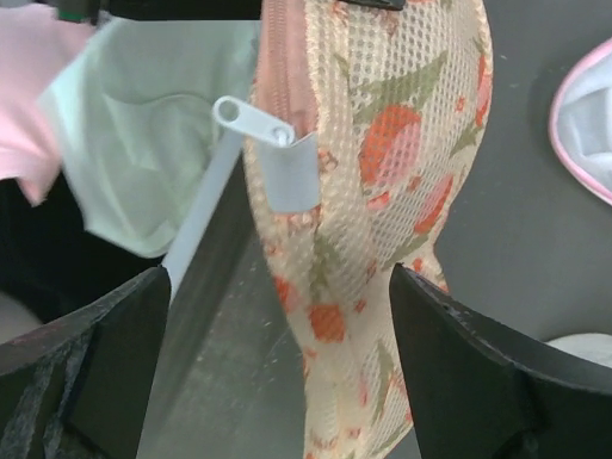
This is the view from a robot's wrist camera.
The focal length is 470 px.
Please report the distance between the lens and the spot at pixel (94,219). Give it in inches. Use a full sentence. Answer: Along the camera's viewing axis, the spot at pixel (94,219) is 10.3 in out.
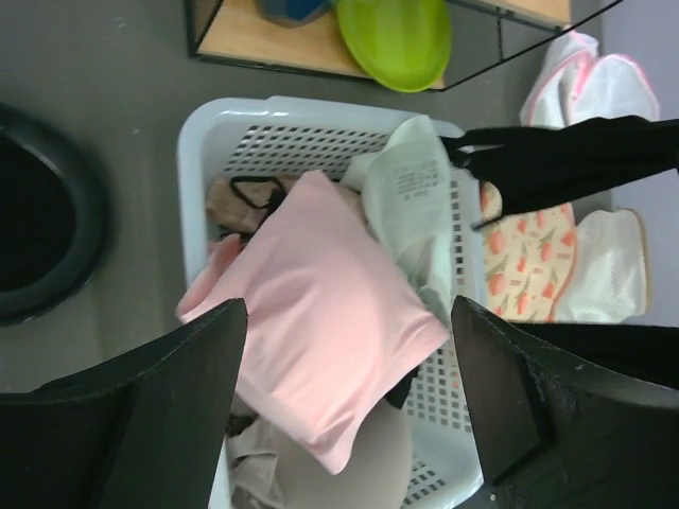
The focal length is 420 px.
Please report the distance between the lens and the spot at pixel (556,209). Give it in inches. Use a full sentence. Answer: Along the camera's viewing axis, the spot at pixel (556,209) is 22.5 in out.
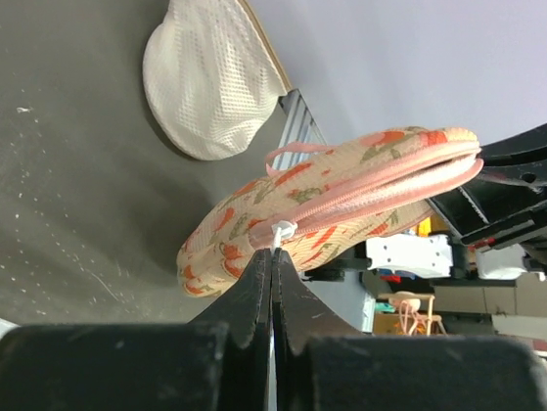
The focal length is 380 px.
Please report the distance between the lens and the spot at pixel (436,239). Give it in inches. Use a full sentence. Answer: Along the camera's viewing axis, the spot at pixel (436,239) is 22.7 in out.
